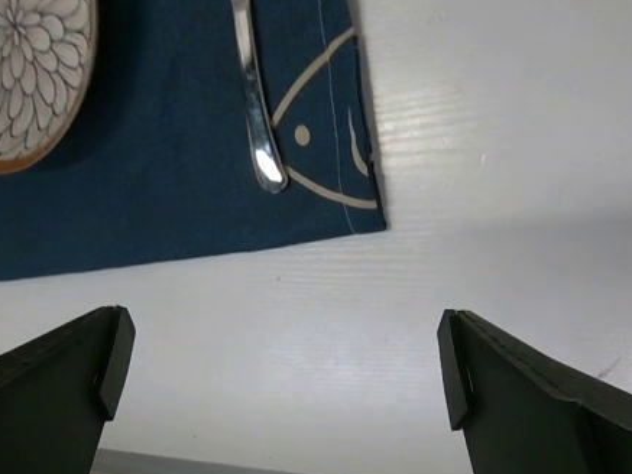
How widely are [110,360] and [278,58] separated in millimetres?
235

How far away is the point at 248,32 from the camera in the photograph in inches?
13.11

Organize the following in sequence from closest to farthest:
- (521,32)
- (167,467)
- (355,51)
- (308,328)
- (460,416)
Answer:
(460,416)
(521,32)
(355,51)
(308,328)
(167,467)

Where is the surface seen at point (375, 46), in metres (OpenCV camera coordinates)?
(0.032, -0.103, 0.310)

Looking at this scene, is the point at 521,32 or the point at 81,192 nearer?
the point at 521,32

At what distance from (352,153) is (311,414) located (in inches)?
6.67

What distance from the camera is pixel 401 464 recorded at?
0.347 metres

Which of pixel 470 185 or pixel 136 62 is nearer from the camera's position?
pixel 470 185

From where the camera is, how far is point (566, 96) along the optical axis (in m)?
0.278

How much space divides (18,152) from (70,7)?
0.345 feet

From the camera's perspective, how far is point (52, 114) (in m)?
0.391

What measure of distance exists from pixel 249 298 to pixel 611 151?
8.79 inches

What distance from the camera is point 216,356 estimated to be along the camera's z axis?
38.8 cm

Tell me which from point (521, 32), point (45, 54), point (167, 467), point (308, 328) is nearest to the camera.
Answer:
point (521, 32)

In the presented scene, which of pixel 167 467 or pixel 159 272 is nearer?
pixel 159 272

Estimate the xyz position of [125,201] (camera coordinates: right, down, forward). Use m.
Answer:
(-0.133, -0.025, 0.392)

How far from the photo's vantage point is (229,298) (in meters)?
0.375

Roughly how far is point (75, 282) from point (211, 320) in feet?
0.401

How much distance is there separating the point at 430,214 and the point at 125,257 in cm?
21.9

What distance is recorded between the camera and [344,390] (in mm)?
353

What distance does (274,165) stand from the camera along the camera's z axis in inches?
13.40

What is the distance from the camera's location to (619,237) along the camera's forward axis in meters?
0.279

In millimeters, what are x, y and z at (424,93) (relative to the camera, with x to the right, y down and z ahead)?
(57, -76, 304)
